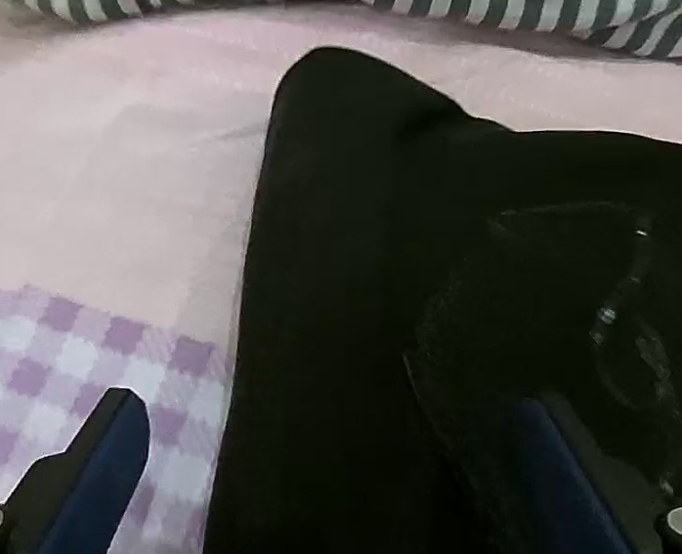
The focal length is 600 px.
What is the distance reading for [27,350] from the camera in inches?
7.81

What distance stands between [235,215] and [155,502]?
11.0 cm

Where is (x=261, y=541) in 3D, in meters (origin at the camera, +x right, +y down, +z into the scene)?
(-0.019, 0.066, 0.141)

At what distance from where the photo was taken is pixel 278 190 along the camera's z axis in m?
0.190

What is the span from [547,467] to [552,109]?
212 millimetres

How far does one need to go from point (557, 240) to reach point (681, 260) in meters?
0.047

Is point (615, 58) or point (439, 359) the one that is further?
point (615, 58)

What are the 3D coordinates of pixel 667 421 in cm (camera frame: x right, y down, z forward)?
(10.1, 4.6, 16.5)

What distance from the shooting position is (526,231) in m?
0.194

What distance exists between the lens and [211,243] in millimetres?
223

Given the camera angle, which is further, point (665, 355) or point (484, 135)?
point (484, 135)

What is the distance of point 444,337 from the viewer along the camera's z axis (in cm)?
17.8

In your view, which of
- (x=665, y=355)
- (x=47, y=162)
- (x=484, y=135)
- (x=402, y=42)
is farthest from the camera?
(x=402, y=42)

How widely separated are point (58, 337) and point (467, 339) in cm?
14.1

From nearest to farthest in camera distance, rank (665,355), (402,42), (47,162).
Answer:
(665,355)
(47,162)
(402,42)

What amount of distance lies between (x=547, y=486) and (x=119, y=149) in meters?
0.216

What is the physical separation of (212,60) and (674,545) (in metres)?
0.264

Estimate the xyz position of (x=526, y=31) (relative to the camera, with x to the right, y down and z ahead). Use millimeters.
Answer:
(98, -127, 290)

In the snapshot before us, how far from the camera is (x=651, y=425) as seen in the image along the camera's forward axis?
0.165 meters

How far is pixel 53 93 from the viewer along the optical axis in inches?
10.12

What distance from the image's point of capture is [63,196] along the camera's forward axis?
0.231 m

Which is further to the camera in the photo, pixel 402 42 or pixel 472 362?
pixel 402 42

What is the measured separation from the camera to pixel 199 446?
18.8 centimetres
